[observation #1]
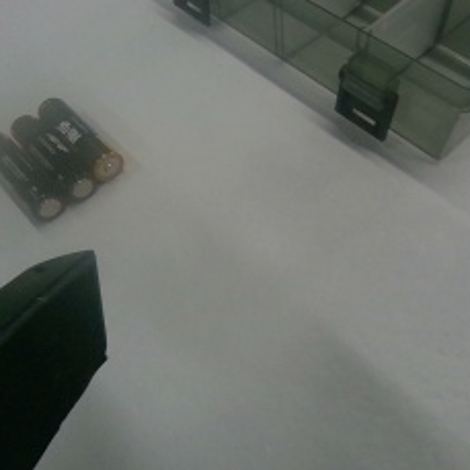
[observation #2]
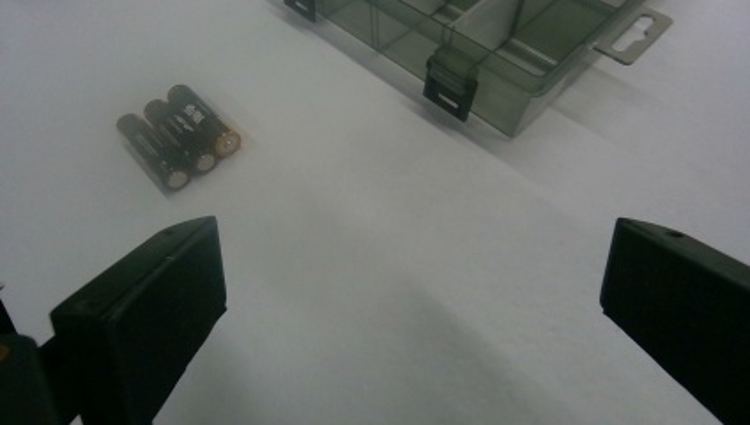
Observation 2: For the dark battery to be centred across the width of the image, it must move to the right.
